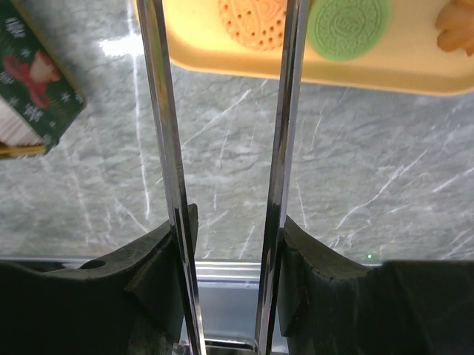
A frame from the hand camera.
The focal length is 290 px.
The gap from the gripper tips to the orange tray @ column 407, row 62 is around fourteen centimetres.
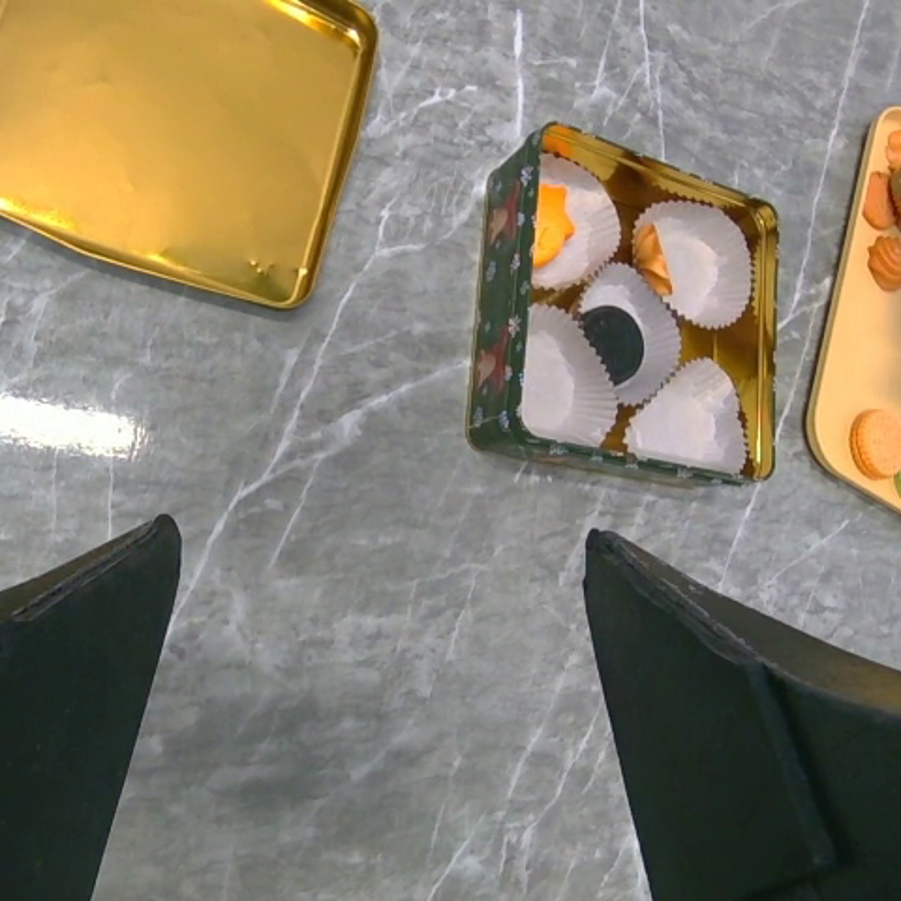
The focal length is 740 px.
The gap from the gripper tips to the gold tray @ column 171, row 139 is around twenty-nine centimetres.
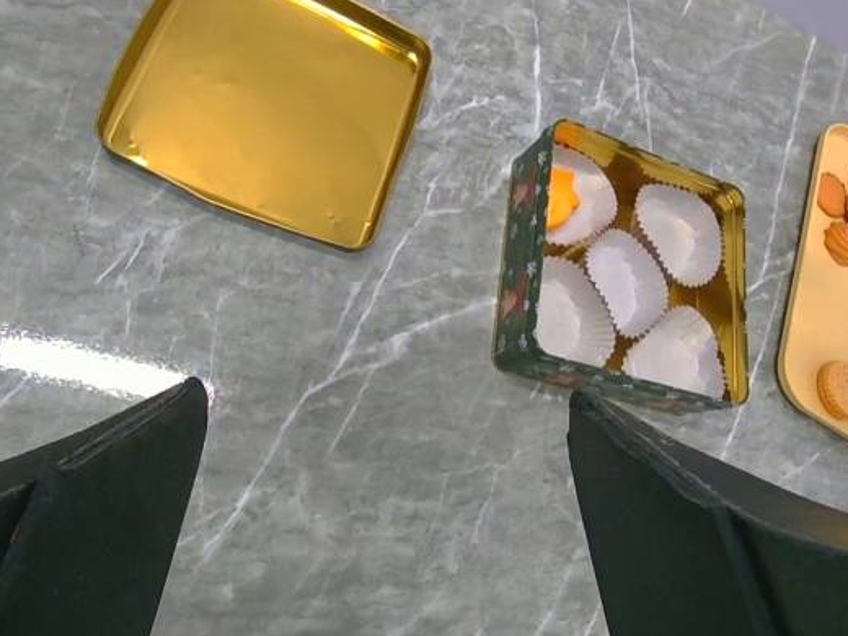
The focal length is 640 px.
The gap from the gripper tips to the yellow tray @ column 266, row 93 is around thirty-three centimetres.
